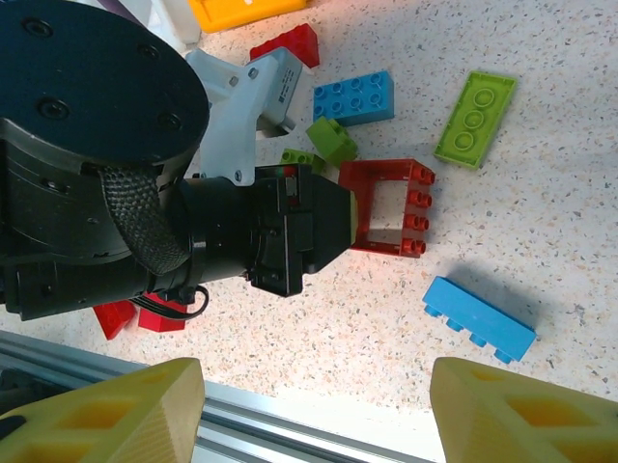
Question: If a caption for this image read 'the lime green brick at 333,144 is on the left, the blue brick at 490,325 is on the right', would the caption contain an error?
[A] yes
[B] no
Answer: [B] no

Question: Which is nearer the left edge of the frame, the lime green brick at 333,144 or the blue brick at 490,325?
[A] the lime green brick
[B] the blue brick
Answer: [A] the lime green brick

